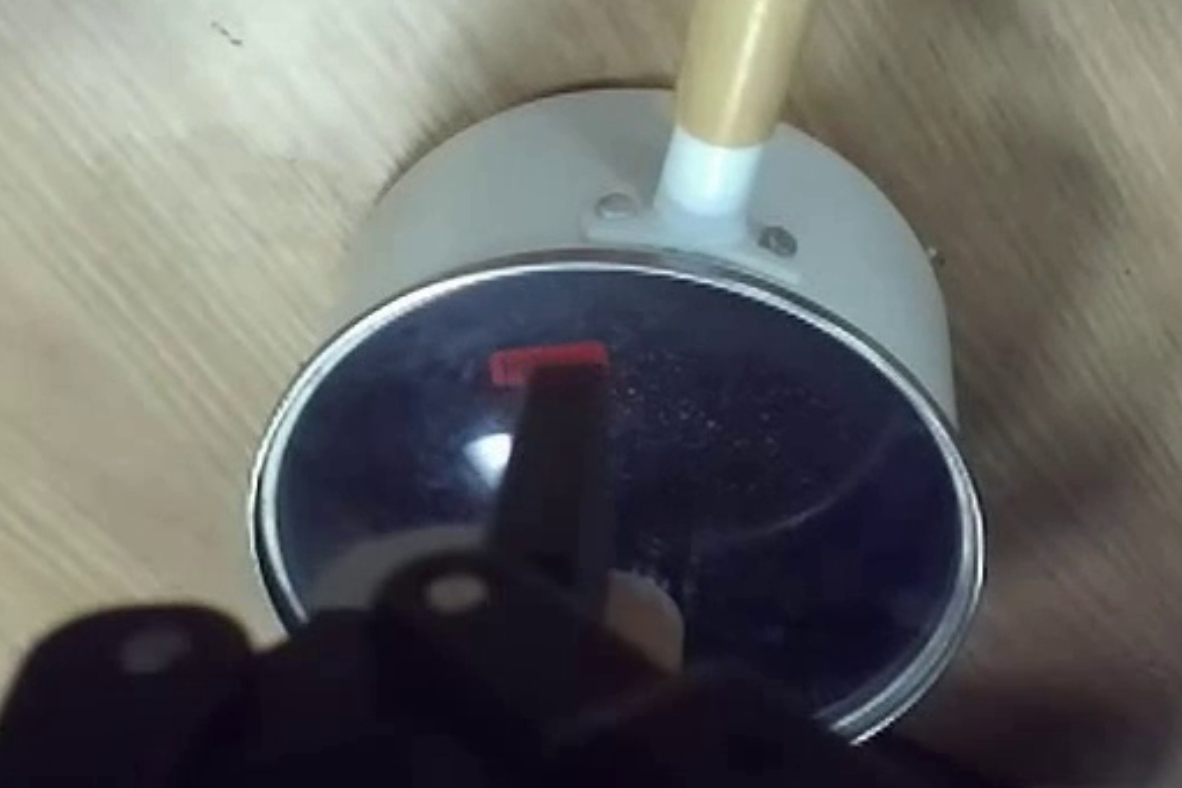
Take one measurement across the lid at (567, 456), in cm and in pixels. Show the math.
Actual size ~ 15.8 cm
Edges: (285, 400), (978, 538)
Size in pixels = sqrt((978 - 285)**2 + (538 - 400)**2) = 707 px
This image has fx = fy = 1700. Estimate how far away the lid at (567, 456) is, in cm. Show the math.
Depth = focal length * actual size / size in pixels = 1700 * 15.8 / 707 = 38.0 cm
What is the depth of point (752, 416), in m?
0.359
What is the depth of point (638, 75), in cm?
42.7
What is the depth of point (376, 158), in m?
0.445
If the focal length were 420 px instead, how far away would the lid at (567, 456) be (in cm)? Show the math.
Depth = focal length * actual size / size in pixels = 420 * 15.8 / 707 = 9.4 cm
